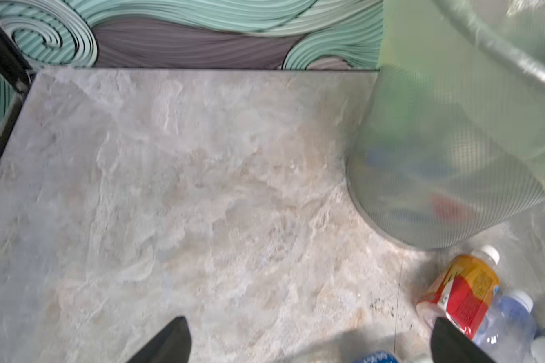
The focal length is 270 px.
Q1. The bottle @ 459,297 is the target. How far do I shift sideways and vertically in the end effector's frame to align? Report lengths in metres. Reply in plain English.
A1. To center the bottle @ 459,297 on the tool axis, the gripper moves 0.169 metres right and 0.176 metres down.

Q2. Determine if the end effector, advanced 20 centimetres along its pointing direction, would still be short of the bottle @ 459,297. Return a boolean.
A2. false

